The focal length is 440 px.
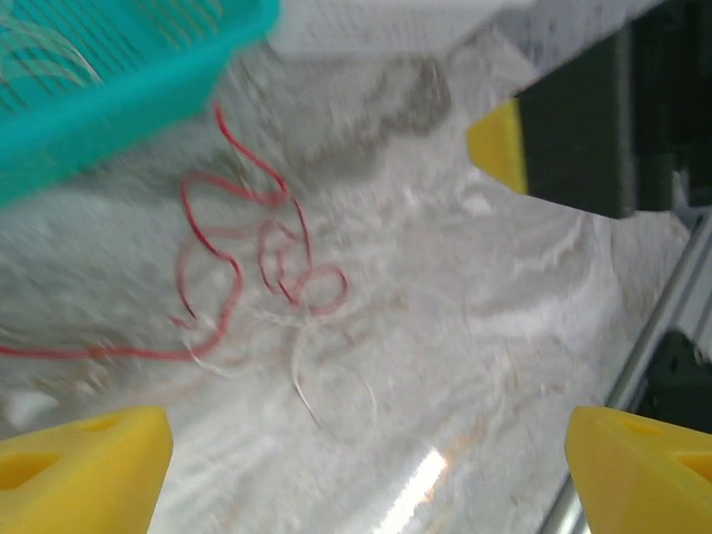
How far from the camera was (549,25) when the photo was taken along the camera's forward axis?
0.55 m

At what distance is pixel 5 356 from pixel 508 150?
0.28m

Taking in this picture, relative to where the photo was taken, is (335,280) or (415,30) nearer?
(335,280)

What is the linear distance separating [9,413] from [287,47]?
12.69 inches

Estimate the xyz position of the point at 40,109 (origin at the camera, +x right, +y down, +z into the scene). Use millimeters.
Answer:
(-142, -70, 191)

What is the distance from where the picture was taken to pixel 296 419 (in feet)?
0.93

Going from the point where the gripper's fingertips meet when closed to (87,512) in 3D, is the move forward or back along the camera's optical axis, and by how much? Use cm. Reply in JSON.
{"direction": "back", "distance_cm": 2.4}

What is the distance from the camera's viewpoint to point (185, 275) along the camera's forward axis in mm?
291

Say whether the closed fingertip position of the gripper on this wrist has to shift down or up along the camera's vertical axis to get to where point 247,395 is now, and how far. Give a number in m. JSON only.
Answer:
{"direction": "down", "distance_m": 0.046}

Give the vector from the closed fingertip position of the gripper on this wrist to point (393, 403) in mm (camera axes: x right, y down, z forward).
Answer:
(21, 61, 217)

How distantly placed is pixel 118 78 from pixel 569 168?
20.6 cm

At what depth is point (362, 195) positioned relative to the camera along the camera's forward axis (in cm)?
36.5

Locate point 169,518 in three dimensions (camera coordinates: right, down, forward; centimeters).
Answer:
(-10.7, 14.0, 24.0)

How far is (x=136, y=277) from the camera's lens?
28.0 centimetres

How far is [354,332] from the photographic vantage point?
0.32 metres

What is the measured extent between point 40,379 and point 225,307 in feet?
0.35

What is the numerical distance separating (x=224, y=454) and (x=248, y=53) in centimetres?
32.0

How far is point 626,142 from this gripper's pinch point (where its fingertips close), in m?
0.12

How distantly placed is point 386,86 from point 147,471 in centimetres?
40.6

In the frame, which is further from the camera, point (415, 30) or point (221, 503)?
point (415, 30)

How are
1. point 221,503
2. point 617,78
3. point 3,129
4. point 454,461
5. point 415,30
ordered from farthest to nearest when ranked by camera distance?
point 415,30, point 454,461, point 221,503, point 3,129, point 617,78

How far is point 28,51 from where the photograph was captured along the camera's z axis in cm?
30.4

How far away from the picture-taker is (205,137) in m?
0.33

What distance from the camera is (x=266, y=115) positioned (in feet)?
1.18

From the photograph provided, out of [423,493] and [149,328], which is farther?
[423,493]

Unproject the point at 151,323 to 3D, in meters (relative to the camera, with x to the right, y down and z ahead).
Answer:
(-0.132, 0.035, 0.273)

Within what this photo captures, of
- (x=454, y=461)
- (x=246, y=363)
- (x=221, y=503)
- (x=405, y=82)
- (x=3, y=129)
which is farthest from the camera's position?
(x=405, y=82)
